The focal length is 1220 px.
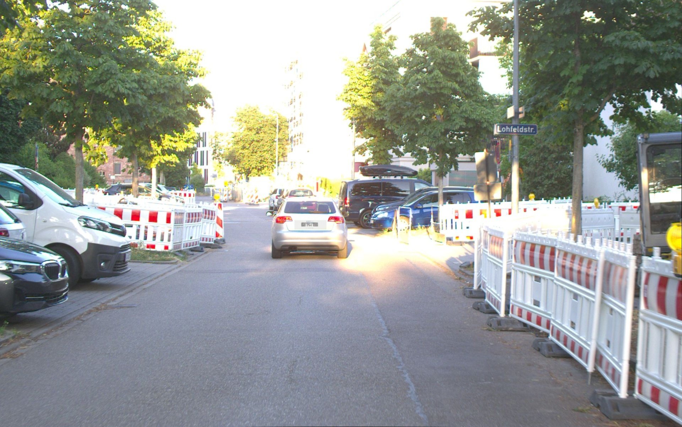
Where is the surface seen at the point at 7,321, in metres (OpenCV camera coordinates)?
(-3.40, 1.14, 12.51)

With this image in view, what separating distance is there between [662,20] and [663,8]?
434mm

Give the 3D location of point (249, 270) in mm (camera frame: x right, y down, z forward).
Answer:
(-1714, 1177, 23491)

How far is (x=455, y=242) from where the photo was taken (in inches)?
1367

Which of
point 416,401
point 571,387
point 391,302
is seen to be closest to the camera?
point 416,401

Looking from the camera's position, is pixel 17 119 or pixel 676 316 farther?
pixel 17 119

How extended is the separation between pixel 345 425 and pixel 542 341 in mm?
5226

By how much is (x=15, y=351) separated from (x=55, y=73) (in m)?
15.5

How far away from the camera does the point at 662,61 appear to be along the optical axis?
21486 mm

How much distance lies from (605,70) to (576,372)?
12897 mm

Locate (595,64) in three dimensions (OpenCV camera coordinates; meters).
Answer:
(5.08, -2.84, 24.10)

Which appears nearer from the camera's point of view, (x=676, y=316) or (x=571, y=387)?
(x=676, y=316)

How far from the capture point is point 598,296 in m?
10.1

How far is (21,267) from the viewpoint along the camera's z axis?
13.2 meters

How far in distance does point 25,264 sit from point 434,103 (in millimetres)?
28959

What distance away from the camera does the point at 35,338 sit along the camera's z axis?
12.6 meters

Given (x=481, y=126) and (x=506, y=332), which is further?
(x=481, y=126)

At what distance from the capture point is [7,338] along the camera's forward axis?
12.1 meters

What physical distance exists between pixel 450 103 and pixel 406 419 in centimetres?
3250

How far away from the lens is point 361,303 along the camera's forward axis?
1645 centimetres

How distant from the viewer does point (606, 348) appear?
389 inches

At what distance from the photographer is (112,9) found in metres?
26.3

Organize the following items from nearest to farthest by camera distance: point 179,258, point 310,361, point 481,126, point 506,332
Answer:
point 310,361 < point 506,332 < point 179,258 < point 481,126
